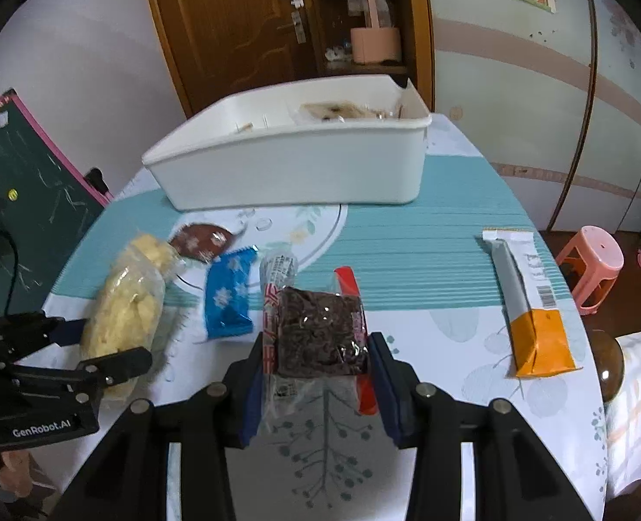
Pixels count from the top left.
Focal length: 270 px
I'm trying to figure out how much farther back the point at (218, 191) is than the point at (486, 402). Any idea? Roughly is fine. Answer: 150 mm.
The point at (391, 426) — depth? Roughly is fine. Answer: 67 mm.
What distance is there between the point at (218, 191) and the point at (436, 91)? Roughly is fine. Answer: 797 mm.
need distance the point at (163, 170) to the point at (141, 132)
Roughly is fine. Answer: 1194 mm.
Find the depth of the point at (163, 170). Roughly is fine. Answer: 250 mm.
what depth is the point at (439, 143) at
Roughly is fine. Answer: 332 mm.
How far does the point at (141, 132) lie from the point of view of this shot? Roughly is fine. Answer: 1014 mm.
